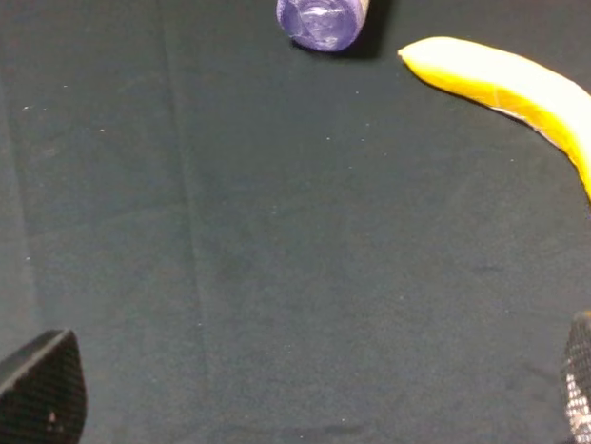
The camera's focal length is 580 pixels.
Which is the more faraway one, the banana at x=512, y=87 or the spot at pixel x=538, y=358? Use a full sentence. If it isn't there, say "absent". Of the pair the banana at x=512, y=87 and the spot at pixel x=538, y=358, the one farther out is the banana at x=512, y=87.
